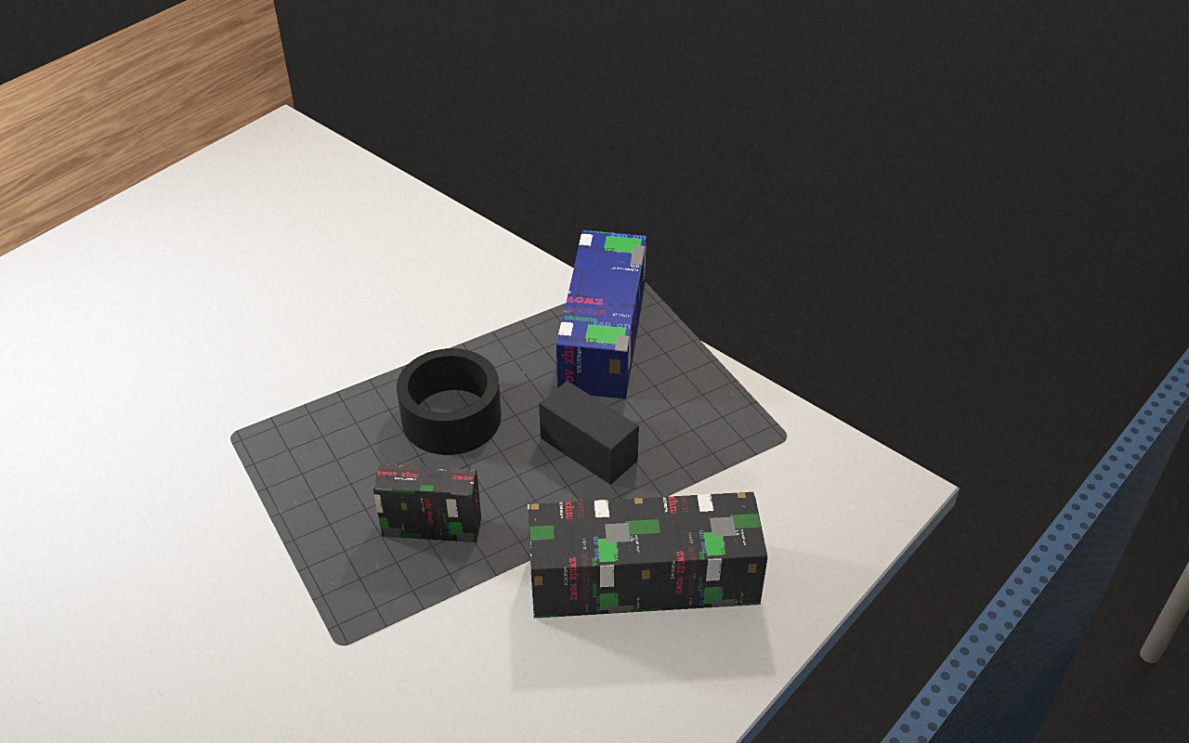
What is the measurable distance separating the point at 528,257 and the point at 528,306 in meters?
0.081

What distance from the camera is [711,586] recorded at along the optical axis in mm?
1069

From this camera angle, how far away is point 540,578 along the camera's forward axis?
1.044m

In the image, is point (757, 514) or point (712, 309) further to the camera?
point (712, 309)

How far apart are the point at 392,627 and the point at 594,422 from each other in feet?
0.855

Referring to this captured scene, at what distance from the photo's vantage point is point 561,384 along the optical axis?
1.264 m

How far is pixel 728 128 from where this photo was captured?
2881 millimetres

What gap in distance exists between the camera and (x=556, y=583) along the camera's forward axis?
41.37 inches

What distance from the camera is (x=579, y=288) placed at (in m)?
1.284

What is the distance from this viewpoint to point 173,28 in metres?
1.458

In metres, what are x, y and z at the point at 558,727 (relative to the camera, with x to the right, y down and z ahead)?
(-0.028, 0.283, 1.013)

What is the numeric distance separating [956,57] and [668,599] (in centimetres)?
237.8

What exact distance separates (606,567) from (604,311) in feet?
1.019

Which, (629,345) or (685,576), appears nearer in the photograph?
(685,576)

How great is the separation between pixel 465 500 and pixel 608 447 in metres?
0.142

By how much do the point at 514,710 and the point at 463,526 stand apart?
17.7 centimetres

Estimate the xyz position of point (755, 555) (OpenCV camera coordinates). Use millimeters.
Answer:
(132, 151, 1045)

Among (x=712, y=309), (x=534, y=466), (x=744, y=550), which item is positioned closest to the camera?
(x=744, y=550)

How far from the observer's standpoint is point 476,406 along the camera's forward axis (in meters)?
1.195

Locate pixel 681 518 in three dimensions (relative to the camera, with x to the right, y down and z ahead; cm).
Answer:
(7.3, 12.4, 107.3)

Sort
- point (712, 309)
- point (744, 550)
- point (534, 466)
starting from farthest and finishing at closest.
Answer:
point (712, 309), point (534, 466), point (744, 550)

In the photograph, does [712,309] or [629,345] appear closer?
[629,345]

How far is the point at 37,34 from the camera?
3.171 m
